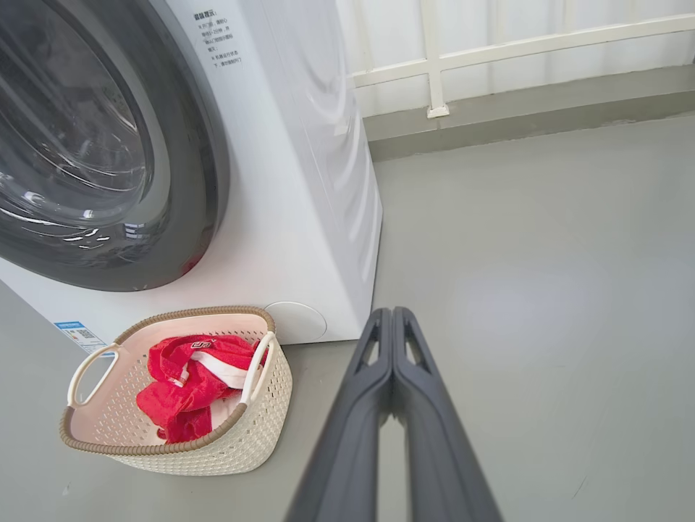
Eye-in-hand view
1. What's the z-distance of the low grey curb at <568, 109> from the camera?
1087 millimetres
2. What's the depth to the white washing machine at <307, 182>?
458 millimetres
3. Estimate depth: the cream basket at <250, 435>.
475 millimetres
4. the depth at the point at <14, 179>?
548 millimetres
5. Is the point at <506, 445> nearer than 800 millimetres to the camera or not? True or false?
True
6. From where this photo was taken, how far away is the point at <675, 140>?
948 millimetres
7. Distance between the low grey curb at <568, 109> and the white washing machine at <307, 182> please
1043 millimetres
8. Straight-line distance, the point at <506, 445> to the cream basket at <250, 435>?
353 millimetres
